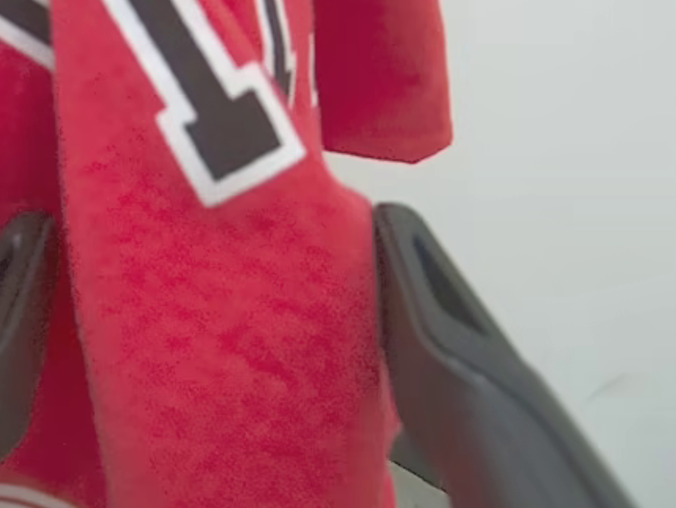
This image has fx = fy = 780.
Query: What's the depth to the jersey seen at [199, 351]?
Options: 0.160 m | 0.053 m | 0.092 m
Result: 0.092 m
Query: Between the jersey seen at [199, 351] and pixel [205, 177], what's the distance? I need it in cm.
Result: 2.1 cm
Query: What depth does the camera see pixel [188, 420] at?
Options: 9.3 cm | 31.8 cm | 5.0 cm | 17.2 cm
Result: 9.3 cm
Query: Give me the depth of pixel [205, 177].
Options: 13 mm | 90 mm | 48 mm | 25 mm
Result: 90 mm
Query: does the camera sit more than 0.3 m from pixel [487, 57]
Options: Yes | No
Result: Yes
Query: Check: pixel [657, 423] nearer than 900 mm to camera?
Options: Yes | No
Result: Yes
